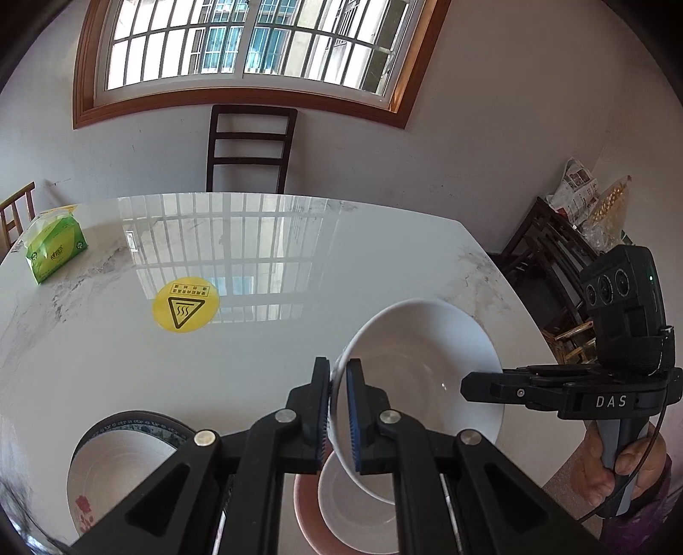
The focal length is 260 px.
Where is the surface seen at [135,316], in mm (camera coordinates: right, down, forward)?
(-276, 30, 281)

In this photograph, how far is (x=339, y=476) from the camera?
0.512 feet

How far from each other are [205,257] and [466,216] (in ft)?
5.592

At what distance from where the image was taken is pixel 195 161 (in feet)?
2.977

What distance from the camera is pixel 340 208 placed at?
23.41 inches

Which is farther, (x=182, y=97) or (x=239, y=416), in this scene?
(x=182, y=97)

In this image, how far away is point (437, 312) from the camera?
155 mm

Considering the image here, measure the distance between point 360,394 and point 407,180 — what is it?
142.0cm

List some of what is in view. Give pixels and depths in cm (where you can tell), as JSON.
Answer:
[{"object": "white marble table", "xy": [255, 265], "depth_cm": 40.3}, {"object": "dark wooden chair", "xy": [249, 161], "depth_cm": 96.9}, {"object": "green tissue pack", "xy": [53, 250]}, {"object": "yellow hot-surface sticker", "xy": [185, 305], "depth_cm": 31.8}, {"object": "pink-rimmed plate", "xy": [311, 512], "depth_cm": 13.6}]

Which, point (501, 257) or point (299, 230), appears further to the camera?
point (501, 257)

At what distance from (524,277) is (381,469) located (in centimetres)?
253.5

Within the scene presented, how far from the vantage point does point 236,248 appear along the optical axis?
41.9cm

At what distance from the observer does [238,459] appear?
61mm

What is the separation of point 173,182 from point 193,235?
813 millimetres

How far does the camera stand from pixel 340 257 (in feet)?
1.537

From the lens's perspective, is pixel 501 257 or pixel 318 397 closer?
pixel 318 397

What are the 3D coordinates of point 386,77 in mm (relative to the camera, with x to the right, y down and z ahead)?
(242, -1061, 933)

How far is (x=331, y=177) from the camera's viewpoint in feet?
3.881
